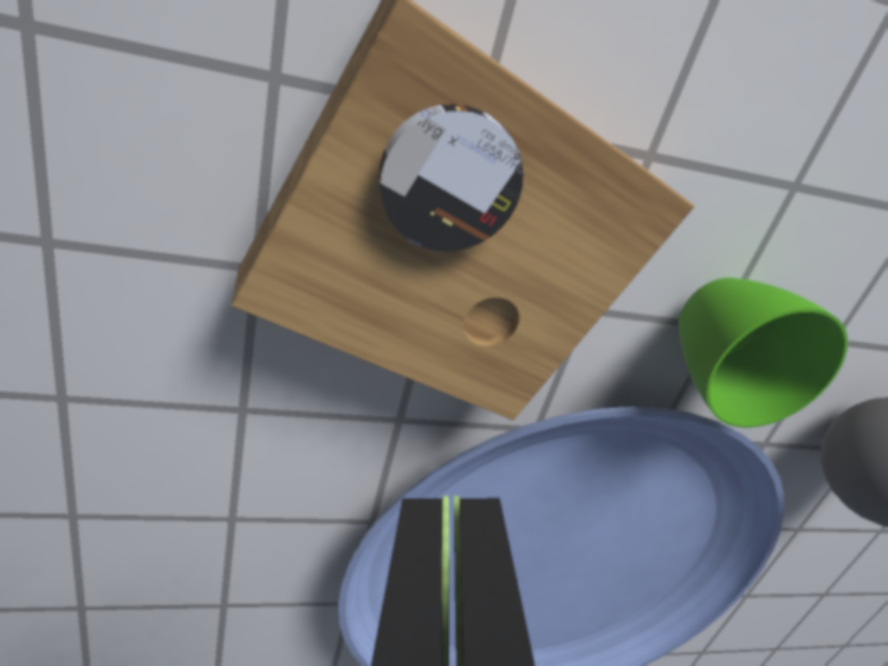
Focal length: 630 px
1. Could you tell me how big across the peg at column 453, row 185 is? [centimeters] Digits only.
3.8
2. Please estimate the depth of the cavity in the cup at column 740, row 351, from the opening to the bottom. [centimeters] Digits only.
3.2
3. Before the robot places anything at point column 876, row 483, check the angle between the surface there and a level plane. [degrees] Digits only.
63
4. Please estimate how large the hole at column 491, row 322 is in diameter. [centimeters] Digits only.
1.8
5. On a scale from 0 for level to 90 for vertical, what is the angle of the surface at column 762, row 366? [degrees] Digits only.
74
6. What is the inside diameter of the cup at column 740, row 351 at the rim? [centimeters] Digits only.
4.8
